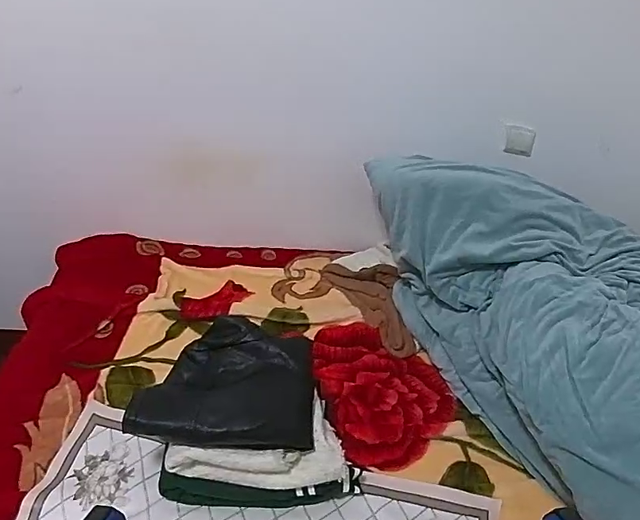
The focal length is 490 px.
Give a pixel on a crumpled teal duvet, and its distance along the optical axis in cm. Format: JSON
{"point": [583, 355], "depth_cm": 80.9}
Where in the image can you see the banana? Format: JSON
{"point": null}
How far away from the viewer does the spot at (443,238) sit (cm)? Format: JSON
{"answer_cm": 108.4}
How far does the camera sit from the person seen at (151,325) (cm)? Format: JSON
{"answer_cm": null}
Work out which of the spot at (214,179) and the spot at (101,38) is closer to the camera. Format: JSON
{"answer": "spot at (101,38)"}
